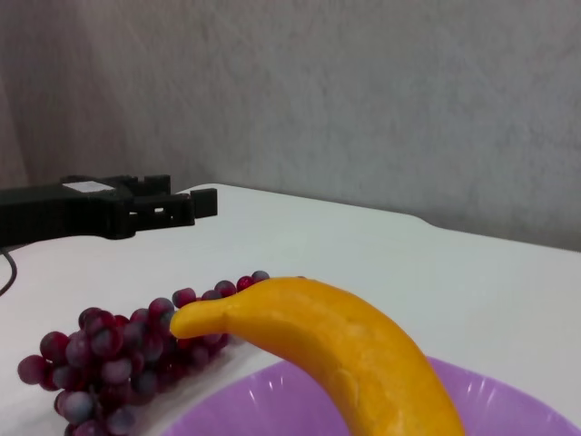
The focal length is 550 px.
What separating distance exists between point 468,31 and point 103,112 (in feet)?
2.551

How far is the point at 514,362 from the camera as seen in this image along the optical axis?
394 millimetres

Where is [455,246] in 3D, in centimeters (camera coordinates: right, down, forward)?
(17.1, 2.9, 59.3)

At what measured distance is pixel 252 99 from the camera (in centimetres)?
81.8

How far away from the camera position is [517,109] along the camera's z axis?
579mm

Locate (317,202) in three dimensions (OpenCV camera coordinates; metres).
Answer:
(0.030, -0.025, 0.792)

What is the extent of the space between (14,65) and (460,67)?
3.646ft

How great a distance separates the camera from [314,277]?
554 mm

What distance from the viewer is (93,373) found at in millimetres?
349

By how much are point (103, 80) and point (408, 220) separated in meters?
0.695

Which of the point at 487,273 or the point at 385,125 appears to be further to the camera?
the point at 385,125

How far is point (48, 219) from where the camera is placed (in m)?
0.307

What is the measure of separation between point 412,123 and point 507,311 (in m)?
0.281

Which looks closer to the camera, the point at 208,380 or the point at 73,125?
the point at 208,380

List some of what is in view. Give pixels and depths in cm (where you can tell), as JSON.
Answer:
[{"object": "banana", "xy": [345, 349]}, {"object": "plate", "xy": [508, 400], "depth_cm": 29.5}]

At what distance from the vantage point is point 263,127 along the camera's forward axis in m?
0.826

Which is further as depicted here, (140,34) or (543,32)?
(140,34)

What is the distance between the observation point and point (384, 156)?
70.6cm
